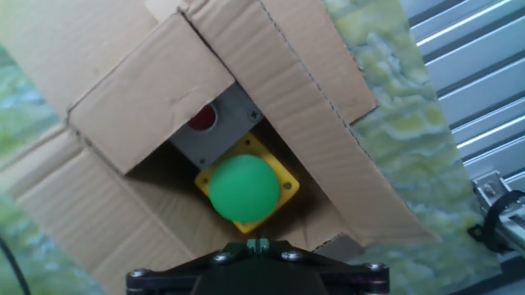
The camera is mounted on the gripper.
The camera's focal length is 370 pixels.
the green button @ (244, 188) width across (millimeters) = 56
